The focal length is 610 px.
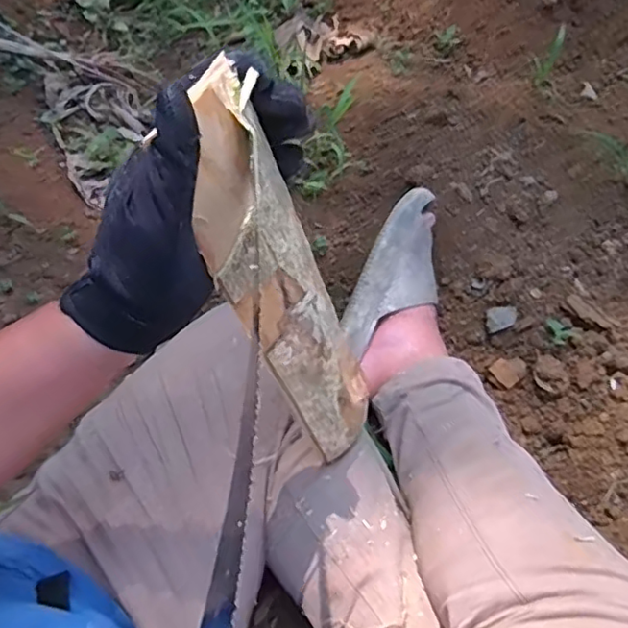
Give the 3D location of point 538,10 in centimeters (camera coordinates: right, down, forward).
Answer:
(46.3, -62.8, 126.0)

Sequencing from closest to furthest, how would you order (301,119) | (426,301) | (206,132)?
(206,132) < (301,119) < (426,301)

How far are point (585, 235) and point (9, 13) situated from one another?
3.615 feet

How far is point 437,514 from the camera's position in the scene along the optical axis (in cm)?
54.7

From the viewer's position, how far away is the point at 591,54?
1289mm

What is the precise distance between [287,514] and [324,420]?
0.108m

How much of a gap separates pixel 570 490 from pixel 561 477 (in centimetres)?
1.7

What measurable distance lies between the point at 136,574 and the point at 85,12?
1.138m

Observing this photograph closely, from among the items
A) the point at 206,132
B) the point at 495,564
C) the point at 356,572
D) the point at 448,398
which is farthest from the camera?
the point at 448,398

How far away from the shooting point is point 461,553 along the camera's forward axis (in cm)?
51.0

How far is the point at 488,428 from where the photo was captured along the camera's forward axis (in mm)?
616

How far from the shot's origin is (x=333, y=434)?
0.562 m

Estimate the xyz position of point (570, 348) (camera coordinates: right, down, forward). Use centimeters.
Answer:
(31.8, 4.2, 75.4)

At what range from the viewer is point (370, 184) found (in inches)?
38.16

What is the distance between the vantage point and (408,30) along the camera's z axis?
1265mm

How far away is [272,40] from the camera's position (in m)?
1.250

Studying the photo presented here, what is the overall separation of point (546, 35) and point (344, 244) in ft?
2.363

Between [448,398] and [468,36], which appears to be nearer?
[448,398]

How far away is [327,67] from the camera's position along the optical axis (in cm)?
119.3

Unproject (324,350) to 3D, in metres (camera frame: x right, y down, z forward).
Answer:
(0.008, 0.030, 0.498)

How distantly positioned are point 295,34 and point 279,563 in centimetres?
106.5

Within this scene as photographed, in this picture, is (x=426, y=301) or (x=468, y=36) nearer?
(x=426, y=301)
